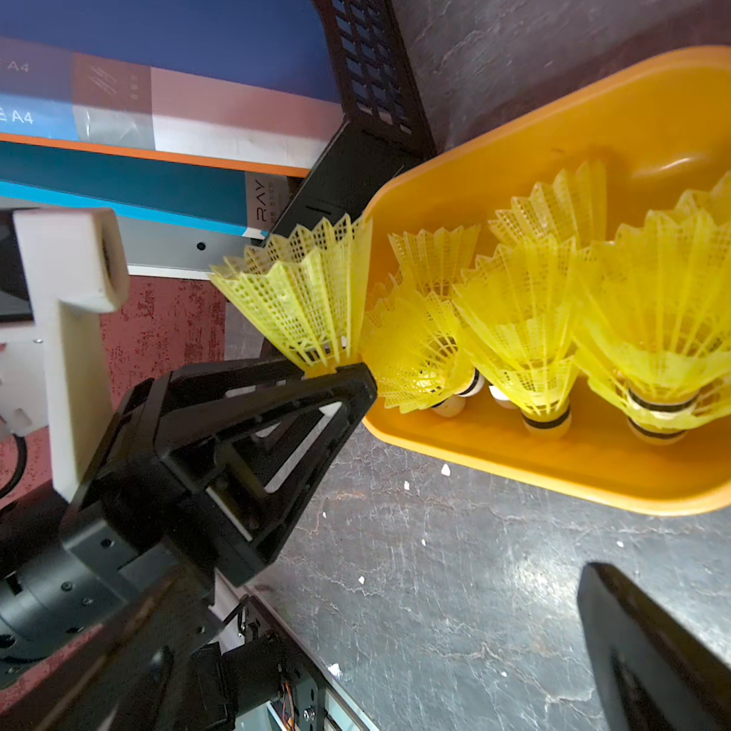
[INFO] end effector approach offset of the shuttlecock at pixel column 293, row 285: 9 centimeters
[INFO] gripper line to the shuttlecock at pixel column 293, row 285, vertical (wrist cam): 4 centimeters up
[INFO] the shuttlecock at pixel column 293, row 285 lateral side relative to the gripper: left
